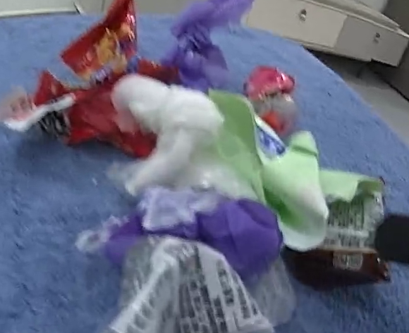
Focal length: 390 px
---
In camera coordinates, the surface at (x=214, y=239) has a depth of 5.0 in.
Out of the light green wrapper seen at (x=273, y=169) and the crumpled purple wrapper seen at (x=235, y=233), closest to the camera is the crumpled purple wrapper.
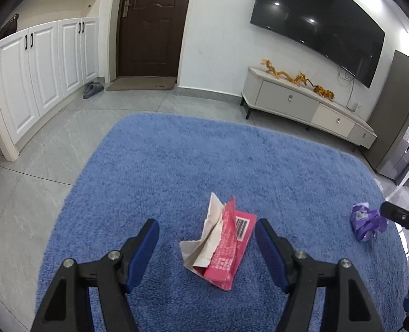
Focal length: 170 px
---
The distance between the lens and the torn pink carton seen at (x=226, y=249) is 4.3 in.
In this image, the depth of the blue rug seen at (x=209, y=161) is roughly 8.4 in.
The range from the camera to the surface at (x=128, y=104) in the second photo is 51.8 in.
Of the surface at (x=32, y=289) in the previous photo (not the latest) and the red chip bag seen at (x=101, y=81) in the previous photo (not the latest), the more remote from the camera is the red chip bag seen at (x=101, y=81) in the previous photo (not the latest).
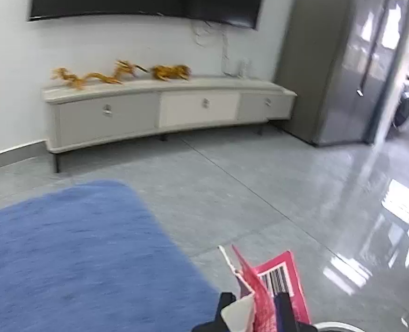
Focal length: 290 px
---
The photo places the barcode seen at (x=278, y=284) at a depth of 4.7 in.
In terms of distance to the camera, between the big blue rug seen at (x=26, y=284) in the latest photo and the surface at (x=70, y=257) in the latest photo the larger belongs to the surface at (x=70, y=257) in the latest photo.
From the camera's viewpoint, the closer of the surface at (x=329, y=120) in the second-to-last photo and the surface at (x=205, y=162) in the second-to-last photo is the surface at (x=205, y=162) in the second-to-last photo.
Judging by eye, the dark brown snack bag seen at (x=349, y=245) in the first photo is 6.1 in from the camera.
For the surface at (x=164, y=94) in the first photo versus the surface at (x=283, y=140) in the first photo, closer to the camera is the surface at (x=164, y=94) in the first photo.
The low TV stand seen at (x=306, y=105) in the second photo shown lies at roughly 48.4 in from the camera.
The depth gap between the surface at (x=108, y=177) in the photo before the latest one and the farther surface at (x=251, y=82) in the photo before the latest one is 42.7 in.
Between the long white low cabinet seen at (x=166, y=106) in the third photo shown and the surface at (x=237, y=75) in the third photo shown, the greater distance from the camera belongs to the surface at (x=237, y=75) in the third photo shown.
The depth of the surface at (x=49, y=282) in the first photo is 5.6 in.
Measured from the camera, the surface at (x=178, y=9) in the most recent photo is 64.4 in away.
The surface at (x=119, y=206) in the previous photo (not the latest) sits 5.9 in from the camera.
